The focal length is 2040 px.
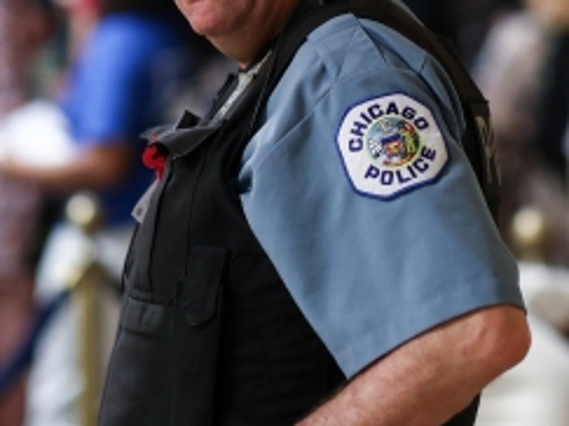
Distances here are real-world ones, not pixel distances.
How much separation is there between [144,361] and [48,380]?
3.12 meters

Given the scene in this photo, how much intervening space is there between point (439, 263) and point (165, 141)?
1.14 ft

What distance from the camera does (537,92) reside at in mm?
6008

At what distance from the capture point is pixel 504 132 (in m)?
6.12

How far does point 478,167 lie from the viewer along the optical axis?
6.91 ft

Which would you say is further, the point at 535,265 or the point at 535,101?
the point at 535,101

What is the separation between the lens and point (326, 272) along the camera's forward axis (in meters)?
1.94

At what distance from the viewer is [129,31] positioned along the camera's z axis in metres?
4.98

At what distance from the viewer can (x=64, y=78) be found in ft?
21.1

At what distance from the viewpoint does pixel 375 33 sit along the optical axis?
79.2 inches

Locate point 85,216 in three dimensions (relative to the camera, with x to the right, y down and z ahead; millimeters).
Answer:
(-462, 7, 4828)

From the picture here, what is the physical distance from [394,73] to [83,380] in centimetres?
291

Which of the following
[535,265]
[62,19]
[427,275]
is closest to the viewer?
[427,275]

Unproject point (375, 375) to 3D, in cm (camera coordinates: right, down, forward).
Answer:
(8, 15, 191)

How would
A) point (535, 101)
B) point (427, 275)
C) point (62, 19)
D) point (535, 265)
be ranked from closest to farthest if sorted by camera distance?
point (427, 275) < point (535, 265) < point (535, 101) < point (62, 19)

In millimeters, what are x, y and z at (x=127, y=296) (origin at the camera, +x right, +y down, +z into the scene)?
(-160, 85, 2122)

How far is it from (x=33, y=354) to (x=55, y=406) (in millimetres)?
392

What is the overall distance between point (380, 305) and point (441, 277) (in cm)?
6

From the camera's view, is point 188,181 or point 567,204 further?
point 567,204

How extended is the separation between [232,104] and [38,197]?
4.03 metres

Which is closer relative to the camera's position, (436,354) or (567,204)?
(436,354)

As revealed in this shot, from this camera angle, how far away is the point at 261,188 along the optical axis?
196 cm

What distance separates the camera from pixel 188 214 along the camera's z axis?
2043 mm
